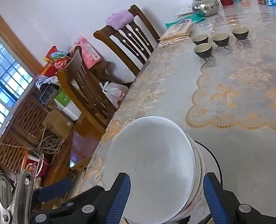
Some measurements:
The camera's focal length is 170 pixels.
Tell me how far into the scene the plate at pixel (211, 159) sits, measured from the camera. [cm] ~23.2 cm
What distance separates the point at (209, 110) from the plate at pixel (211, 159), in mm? ~151 mm
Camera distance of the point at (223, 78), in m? ~0.394 m
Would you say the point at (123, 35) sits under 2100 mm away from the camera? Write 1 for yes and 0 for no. 1
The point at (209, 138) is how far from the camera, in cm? ~30.8 cm
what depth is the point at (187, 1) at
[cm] ~100.7 cm
